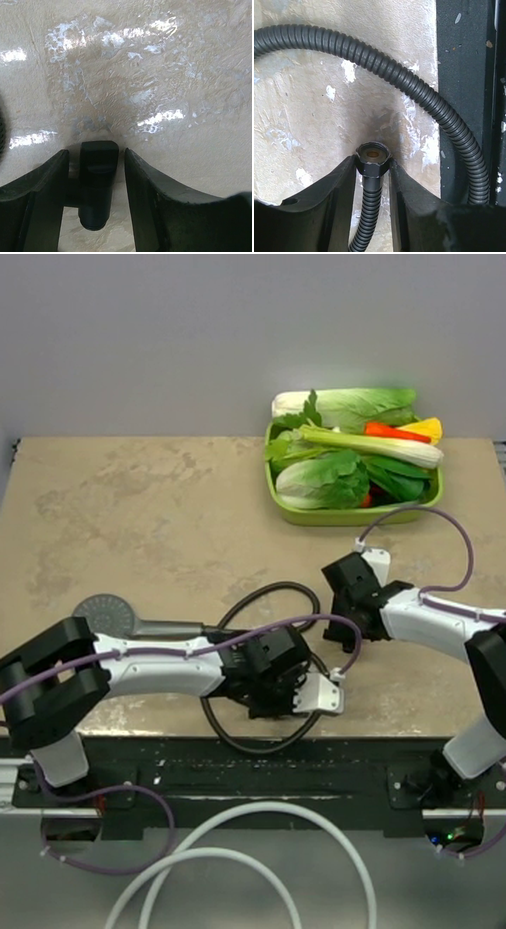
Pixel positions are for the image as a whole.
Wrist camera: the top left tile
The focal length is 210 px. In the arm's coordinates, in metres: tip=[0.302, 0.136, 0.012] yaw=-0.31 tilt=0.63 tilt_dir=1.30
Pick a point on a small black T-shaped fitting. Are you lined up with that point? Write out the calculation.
Small black T-shaped fitting: pixel (97, 178)
Where the gripper would land if lowered vertically: (95, 154)
Error right in the image ≈ 0.002 m
Error up in the image ≈ -0.011 m
Image right, in the arm's axes = (cos(yaw), sin(yaw)) = (cos(-0.31), sin(-0.31)) = (0.952, -0.305)
Image up, in the arm's axes = (-sin(yaw), cos(yaw)) = (0.305, 0.952)
Move = error right × image right + error up × image up = 0.002 × (0.952, -0.305) + (-0.011) × (0.305, 0.952) = (-0.001, -0.011) m
New position = tip + move = (0.302, 0.136) + (-0.001, -0.011) = (0.301, 0.125) m
Distance to move = √((-0.001)² + (-0.011)²) = 0.011 m
Lined up (within 0.02 m)? 0.011 < 0.02, so yes
